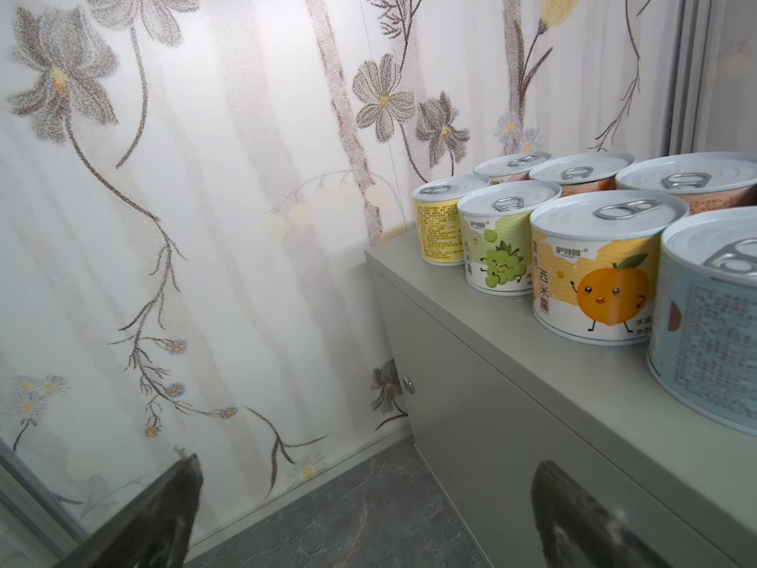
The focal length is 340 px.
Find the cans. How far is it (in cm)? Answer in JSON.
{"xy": [600, 274], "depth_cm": 17.6}
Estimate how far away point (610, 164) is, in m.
0.268
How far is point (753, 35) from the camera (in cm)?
55.1
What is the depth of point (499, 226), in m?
0.236
